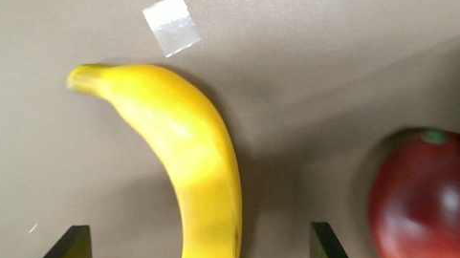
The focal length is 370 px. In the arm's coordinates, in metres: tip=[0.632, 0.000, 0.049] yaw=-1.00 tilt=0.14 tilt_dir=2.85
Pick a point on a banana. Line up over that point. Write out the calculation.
Banana: at (195, 173)
Going straight down, the gripper lands at: (210, 207)
Error right in the image ≈ -0.007 m
Error up in the image ≈ 0.017 m
Image right, in the arm's axes = (cos(yaw), sin(yaw)) = (cos(-1.00), sin(-1.00)) = (0.540, -0.841)
Image up, in the arm's axes = (-sin(yaw), cos(yaw)) = (0.841, 0.540)
Move = error right * image right + error up * image up = -0.007 * (0.540, -0.841) + 0.017 * (0.841, 0.540) = (0.011, 0.015) m
Target = tip + move = (0.632, 0.000) + (0.011, 0.015) = (0.643, 0.015) m
Length of the move = sqrt(0.011^2 + 0.015^2) = 0.019 m
Lined up already (within 0.02 m)? 0.019 < 0.02, so yes
